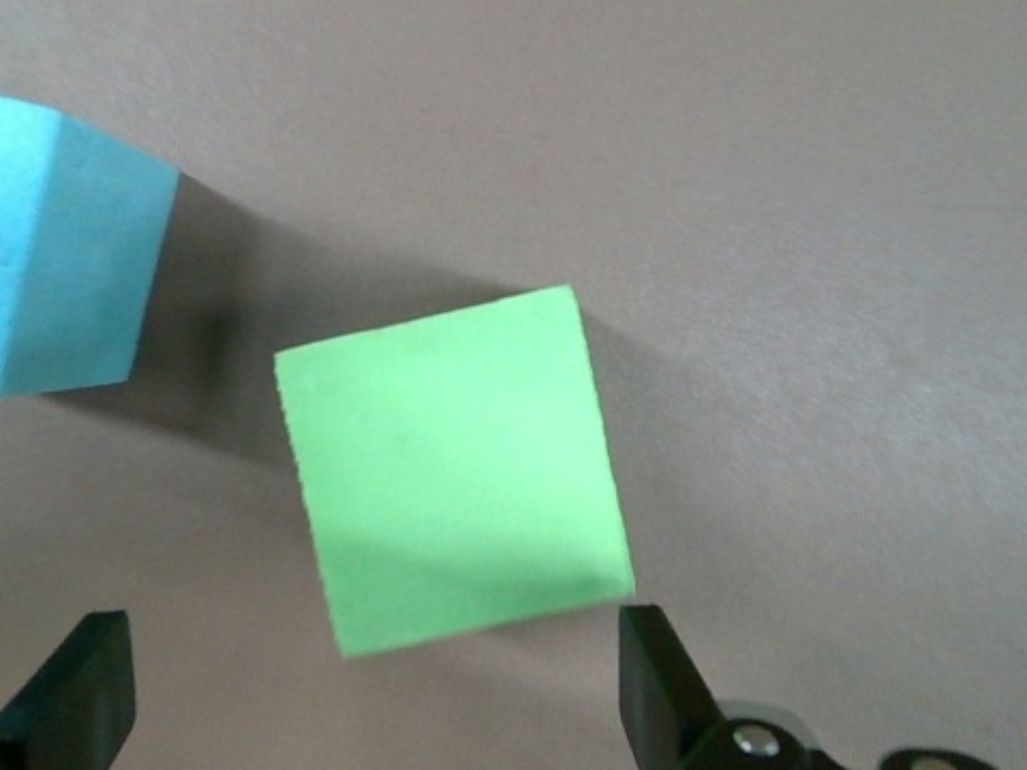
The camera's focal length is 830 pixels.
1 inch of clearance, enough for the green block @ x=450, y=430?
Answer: no
